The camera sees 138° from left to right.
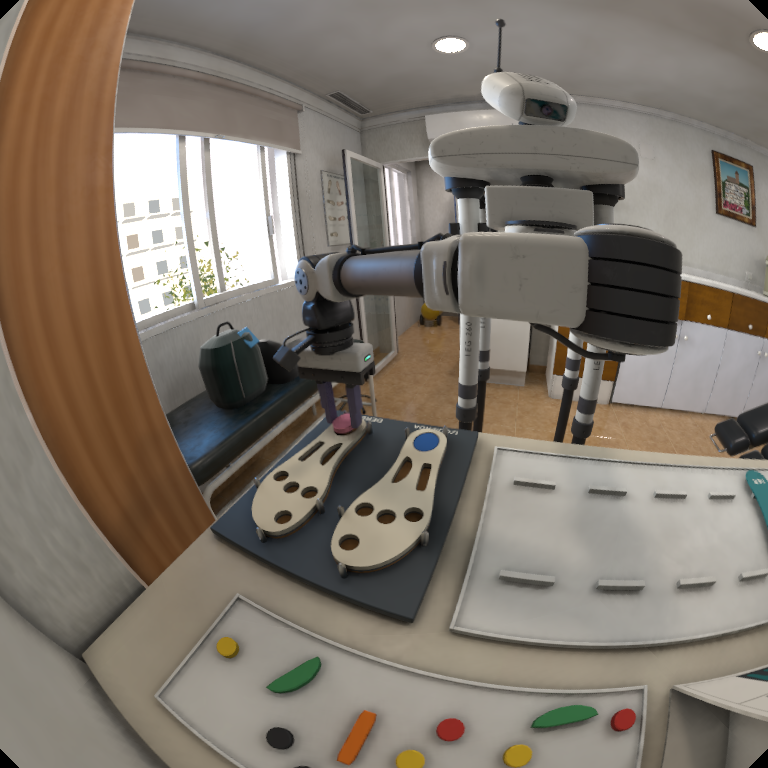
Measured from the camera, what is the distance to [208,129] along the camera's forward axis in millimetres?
1056

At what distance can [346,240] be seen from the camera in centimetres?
243.5

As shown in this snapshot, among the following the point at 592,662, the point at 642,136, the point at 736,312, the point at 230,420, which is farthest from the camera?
the point at 642,136

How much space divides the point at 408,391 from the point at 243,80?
8.052 feet

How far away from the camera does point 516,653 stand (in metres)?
0.198

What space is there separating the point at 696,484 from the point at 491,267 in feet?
1.578

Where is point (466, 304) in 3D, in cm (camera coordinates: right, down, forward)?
(6.1, -5.9, 22.6)

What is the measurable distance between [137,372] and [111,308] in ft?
0.442

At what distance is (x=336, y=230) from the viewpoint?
2.281 metres

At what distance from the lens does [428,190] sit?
3808 millimetres

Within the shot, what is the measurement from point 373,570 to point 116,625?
0.327m

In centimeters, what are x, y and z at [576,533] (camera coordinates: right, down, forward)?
(23.0, 17.8, 30.4)

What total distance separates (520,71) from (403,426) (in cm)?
240.7

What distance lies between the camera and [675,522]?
267mm

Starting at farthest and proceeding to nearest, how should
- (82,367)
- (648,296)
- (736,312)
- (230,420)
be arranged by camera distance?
(736,312) > (230,420) > (82,367) > (648,296)

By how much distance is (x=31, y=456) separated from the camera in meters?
0.161

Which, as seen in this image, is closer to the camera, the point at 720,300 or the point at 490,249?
the point at 490,249

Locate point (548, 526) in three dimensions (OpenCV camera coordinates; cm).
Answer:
(19.8, 17.2, 32.4)

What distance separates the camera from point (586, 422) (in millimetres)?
674

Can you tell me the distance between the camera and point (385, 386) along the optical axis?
2562 mm

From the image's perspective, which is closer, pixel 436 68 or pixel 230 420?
pixel 230 420

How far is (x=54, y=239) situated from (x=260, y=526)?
22.26 inches

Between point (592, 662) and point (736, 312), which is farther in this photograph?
point (736, 312)
